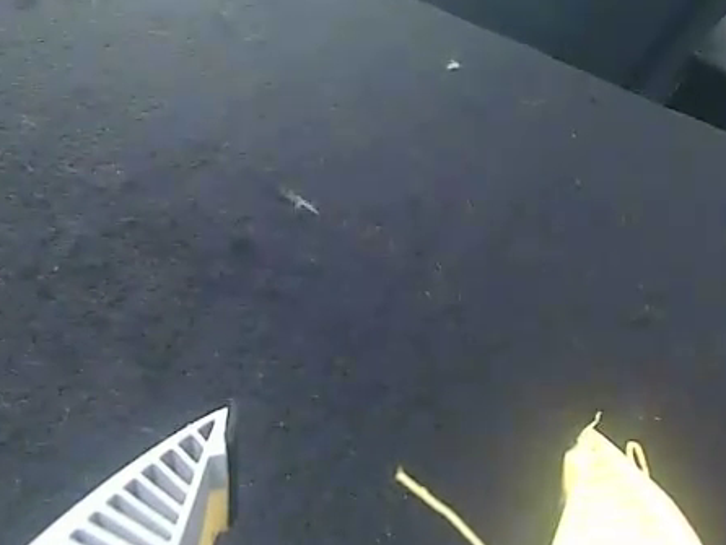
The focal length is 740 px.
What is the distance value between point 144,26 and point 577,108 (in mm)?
224

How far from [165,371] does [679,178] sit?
0.28m

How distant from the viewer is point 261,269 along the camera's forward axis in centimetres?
26.7

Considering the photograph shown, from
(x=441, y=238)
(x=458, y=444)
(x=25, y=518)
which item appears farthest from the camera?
(x=441, y=238)

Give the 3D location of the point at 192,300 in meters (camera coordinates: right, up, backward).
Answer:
(-0.058, -0.009, -0.250)

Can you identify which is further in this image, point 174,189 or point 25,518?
point 174,189

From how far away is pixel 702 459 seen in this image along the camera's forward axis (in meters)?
0.26

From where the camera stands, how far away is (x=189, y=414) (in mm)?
220

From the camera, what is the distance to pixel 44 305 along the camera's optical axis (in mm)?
233

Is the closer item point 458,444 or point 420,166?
point 458,444

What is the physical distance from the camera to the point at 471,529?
219 mm

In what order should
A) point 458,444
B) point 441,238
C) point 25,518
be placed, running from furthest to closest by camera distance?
1. point 441,238
2. point 458,444
3. point 25,518

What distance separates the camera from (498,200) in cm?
33.0

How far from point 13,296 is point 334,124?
0.16 meters

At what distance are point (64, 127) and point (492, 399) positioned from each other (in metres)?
0.20

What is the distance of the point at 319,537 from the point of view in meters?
0.20

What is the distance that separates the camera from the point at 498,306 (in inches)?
11.22

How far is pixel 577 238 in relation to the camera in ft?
1.07

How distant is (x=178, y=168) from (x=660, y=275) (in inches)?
8.08

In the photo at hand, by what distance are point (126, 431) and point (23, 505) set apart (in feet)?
0.11

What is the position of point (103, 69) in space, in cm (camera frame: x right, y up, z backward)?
(-11.5, 9.0, -32.4)

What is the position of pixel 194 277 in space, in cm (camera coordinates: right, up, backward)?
(-5.9, -0.2, -25.7)
